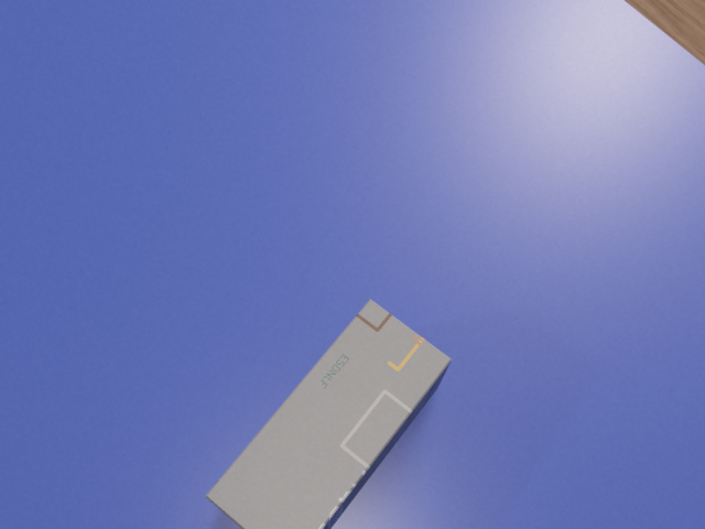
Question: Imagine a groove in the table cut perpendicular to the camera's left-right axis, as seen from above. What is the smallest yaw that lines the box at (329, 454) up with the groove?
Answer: approximately 35 degrees

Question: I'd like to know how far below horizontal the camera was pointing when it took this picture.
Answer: approximately 67 degrees

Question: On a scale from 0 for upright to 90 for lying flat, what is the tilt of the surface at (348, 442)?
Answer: approximately 90 degrees

